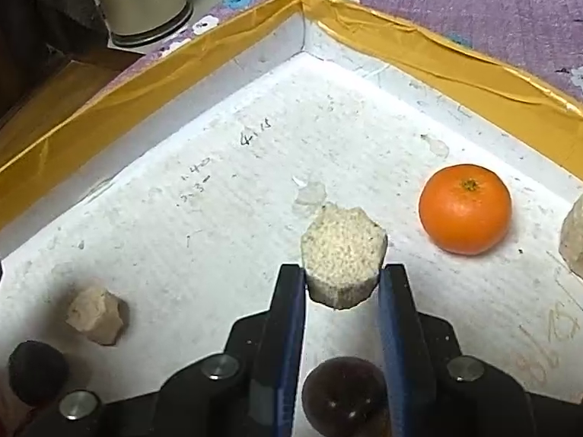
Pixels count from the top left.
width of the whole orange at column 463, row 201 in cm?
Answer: 3.3 cm
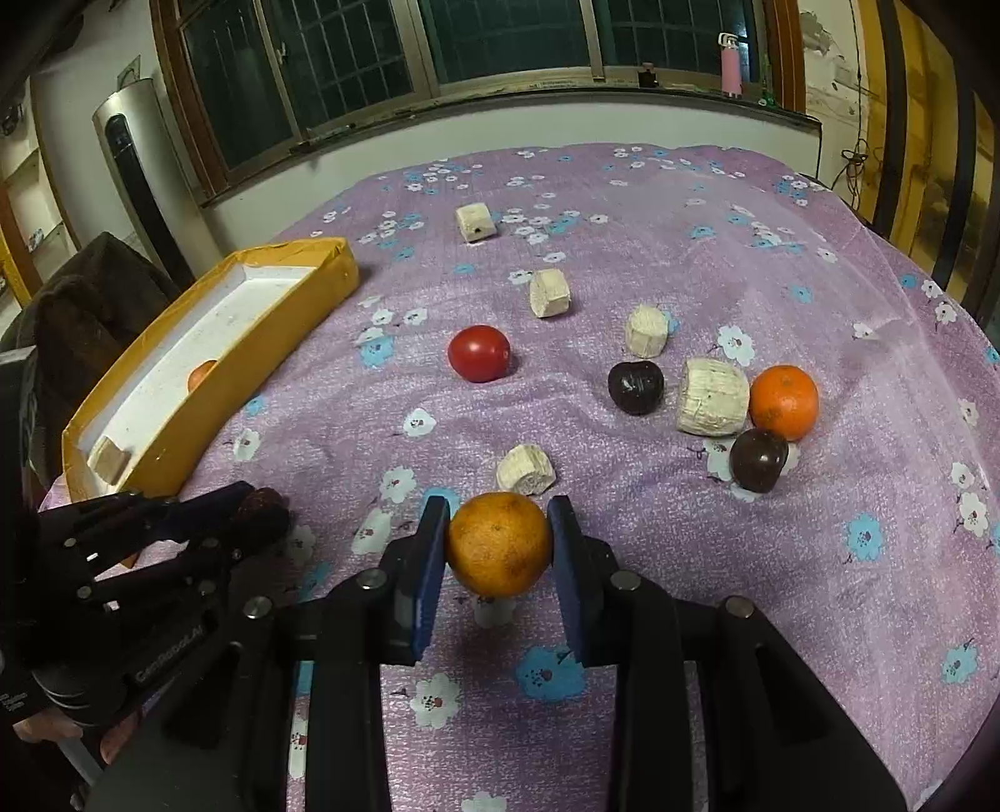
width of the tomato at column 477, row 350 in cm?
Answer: 3.1 cm
